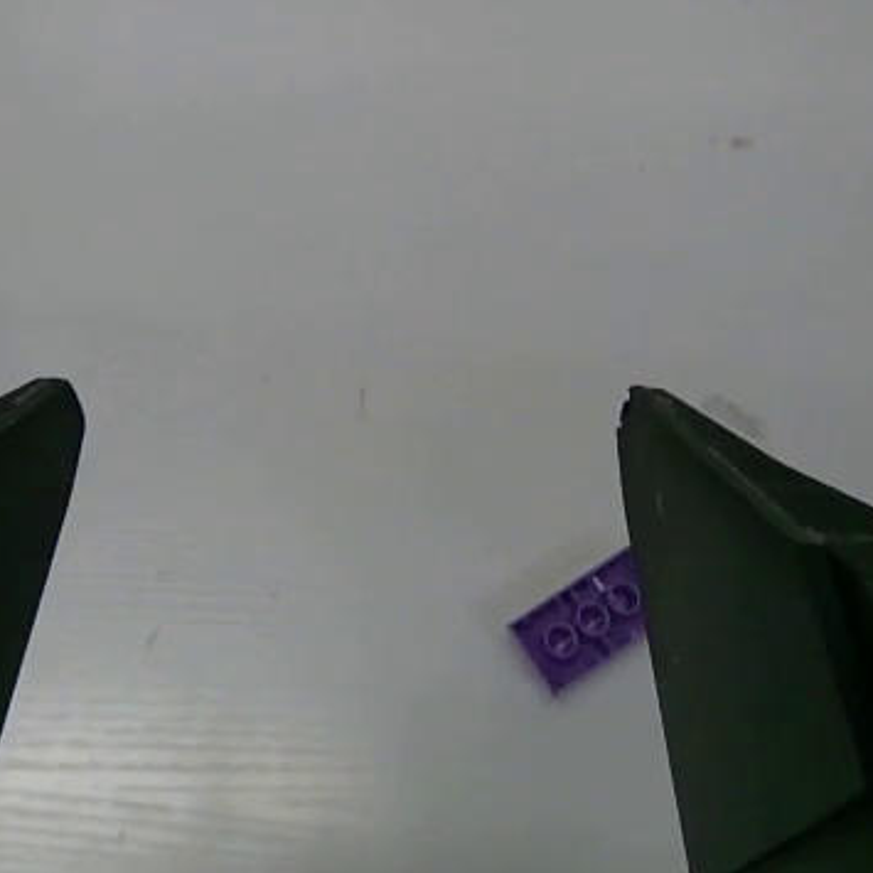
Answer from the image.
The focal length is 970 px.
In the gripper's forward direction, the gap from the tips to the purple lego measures 0.060 m.
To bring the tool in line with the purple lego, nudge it right.
